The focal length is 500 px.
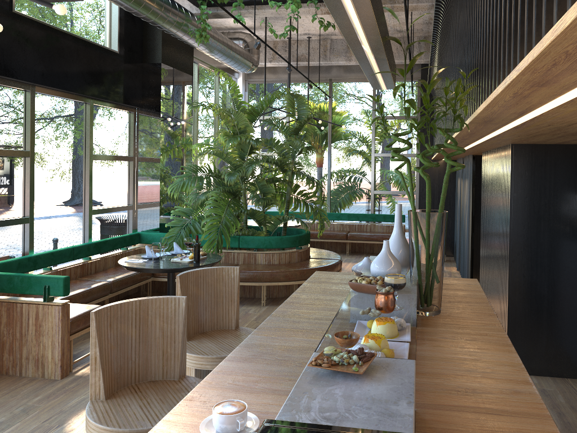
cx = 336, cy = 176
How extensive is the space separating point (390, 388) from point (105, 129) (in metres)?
6.33

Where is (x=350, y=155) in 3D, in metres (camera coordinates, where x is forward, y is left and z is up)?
(11.03, -0.32, 0.47)

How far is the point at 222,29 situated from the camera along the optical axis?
959 centimetres

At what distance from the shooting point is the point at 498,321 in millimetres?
2428

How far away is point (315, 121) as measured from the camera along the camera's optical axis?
11.2 m

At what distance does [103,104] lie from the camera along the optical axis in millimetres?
6493

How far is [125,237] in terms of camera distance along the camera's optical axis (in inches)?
267

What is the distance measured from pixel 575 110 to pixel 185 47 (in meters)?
6.97

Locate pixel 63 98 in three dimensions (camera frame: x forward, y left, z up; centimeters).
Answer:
(583, 317, 91)

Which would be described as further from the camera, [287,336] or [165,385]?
[165,385]

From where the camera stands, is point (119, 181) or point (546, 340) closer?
point (546, 340)

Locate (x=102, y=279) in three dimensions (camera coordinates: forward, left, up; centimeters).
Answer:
(576, 268, -119)

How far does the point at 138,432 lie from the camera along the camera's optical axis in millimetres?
2012

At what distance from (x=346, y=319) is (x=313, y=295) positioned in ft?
3.21

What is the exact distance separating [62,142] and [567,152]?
5.42 meters

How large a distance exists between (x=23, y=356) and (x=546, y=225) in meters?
4.58

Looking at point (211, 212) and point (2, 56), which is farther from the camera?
point (211, 212)

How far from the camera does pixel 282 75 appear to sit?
11.2 m

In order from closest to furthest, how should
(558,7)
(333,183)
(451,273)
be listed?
(558,7) → (451,273) → (333,183)

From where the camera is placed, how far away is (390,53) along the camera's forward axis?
2705mm

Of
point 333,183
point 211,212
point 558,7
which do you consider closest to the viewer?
point 558,7

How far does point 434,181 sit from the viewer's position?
34.5ft

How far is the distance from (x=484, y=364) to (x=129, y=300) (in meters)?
1.68
